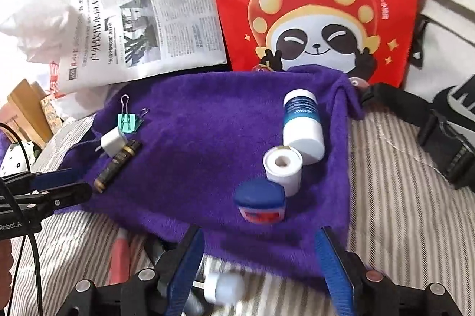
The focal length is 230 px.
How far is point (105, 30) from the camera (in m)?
0.24
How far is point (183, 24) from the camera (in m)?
0.24
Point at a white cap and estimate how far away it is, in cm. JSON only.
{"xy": [223, 289], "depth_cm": 13.2}
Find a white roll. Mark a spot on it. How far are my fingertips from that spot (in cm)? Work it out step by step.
Where the fingertips would meet: pixel (262, 235), depth ≈ 12.9 cm
White roll: pixel (283, 162), depth ≈ 18.0 cm
Forward = object depth - fingertip depth = 18.0 - 12.9 = 5.1 cm
Right of the fingertips ≈ 1.7 cm
Down from the fingertips ≈ -4.5 cm
Total distance = sqrt(forward^2 + right^2 + down^2) = sqrt(5.1^2 + 1.7^2 + (-4.5)^2) = 7.0 cm
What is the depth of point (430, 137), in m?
0.19
